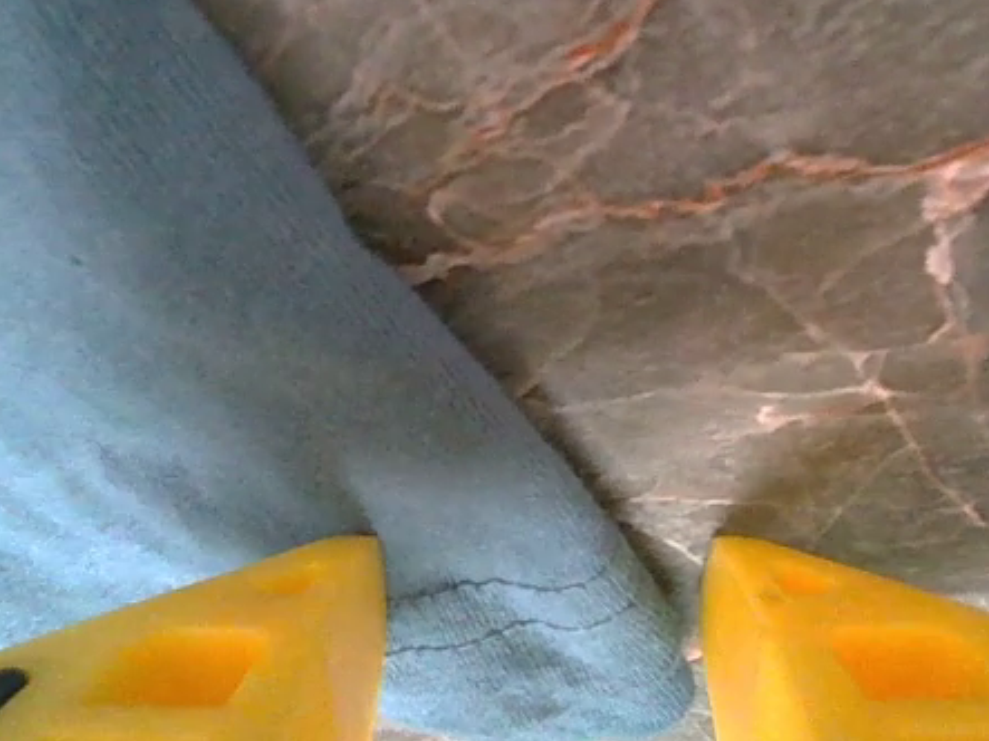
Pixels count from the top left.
**How should the TCP move vertically in its camera image, up or down, to point straight at the blue cloth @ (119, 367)? Tell me briefly.**
Up in the wrist-cam view.

**What lateral correction lines the TCP up with the blue cloth? Round it. Tell me briefly.**
Approximately 0.04 m to the left.

